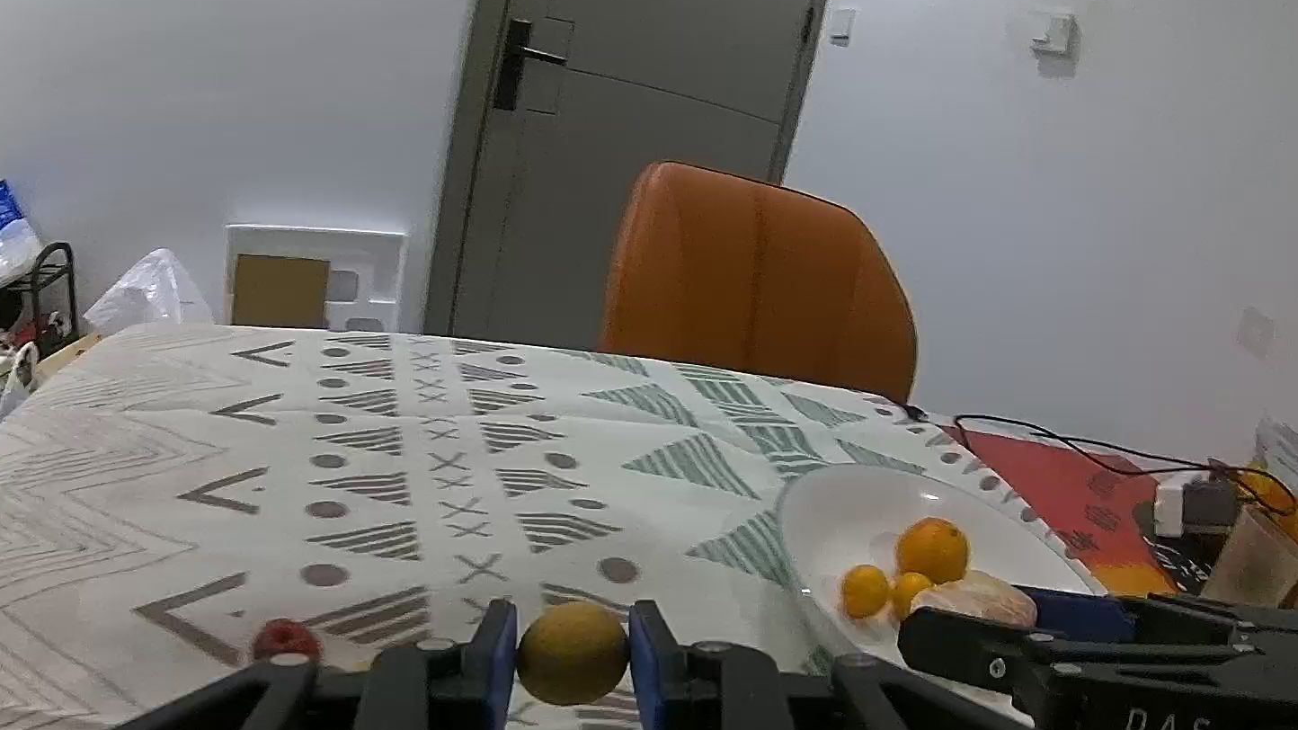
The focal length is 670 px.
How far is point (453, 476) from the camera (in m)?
0.334
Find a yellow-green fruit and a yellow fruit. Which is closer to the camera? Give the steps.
Yellow-green fruit: at (574, 645), depth: about 12.7 cm
Yellow fruit: at (934, 545), depth: about 30.4 cm
Depths: 12.7 < 30.4
Closer: yellow-green fruit
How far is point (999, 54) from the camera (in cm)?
90.0
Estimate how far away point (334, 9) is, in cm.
122.4
